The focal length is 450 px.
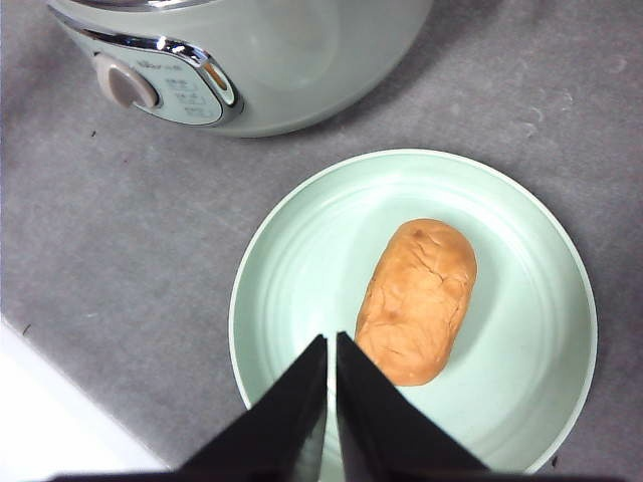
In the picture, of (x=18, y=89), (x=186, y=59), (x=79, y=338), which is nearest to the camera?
(x=186, y=59)

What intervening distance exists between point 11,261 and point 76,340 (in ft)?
0.299

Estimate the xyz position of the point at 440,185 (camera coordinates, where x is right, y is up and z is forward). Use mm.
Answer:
(69, 34, 284)

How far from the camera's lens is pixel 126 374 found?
302mm

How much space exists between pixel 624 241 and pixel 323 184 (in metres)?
0.181

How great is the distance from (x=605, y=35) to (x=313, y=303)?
0.867ft

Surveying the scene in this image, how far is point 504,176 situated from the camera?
0.865 feet

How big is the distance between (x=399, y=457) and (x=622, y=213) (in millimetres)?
263

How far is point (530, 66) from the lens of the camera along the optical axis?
12.18 inches

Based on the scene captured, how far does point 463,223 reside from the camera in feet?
0.923

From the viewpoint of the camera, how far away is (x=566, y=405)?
0.754ft

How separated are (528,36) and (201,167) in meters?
0.250

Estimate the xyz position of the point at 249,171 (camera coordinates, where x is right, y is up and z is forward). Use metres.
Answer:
(-0.059, 0.050, 0.330)

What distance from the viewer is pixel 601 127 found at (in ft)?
0.944

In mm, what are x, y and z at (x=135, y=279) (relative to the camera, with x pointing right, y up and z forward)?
(-138, -28, 322)

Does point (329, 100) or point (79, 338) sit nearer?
point (329, 100)

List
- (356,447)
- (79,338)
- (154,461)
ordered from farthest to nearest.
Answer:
(79,338) > (154,461) > (356,447)

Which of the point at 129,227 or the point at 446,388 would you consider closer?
the point at 446,388

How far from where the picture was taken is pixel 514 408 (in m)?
0.248

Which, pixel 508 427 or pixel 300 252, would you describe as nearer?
pixel 508 427

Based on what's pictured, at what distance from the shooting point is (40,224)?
35.2 cm

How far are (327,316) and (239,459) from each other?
213 millimetres

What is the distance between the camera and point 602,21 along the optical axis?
1.013 ft
